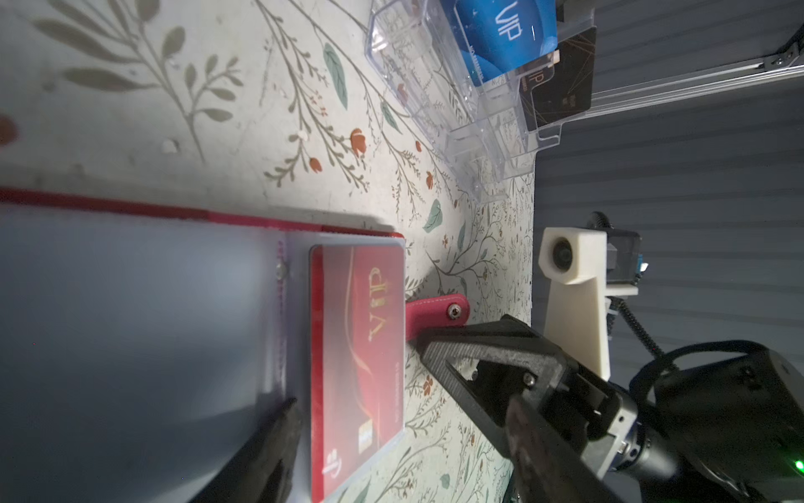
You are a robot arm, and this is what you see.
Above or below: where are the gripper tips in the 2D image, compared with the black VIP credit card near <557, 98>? below
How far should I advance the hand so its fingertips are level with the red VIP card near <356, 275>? 1.2in
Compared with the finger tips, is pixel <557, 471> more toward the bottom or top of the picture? bottom
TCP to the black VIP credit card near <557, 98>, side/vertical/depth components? right by 5.2in, then up by 3.5in, then forward by 8.1in
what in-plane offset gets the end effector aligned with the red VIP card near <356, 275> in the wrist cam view left by 0.7in, then up by 1.2in
